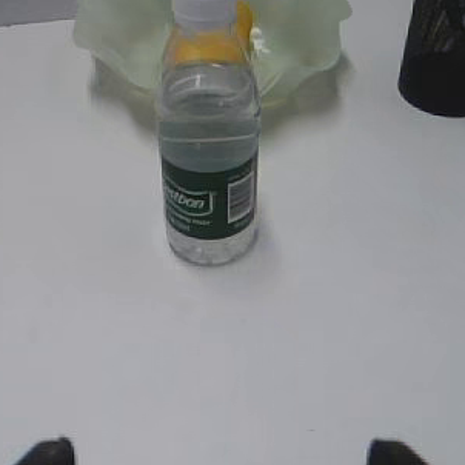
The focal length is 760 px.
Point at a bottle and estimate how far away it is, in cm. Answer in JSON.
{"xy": [208, 110], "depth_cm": 39.8}
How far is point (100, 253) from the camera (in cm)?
48.7
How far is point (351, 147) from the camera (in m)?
0.556
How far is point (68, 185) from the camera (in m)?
0.532
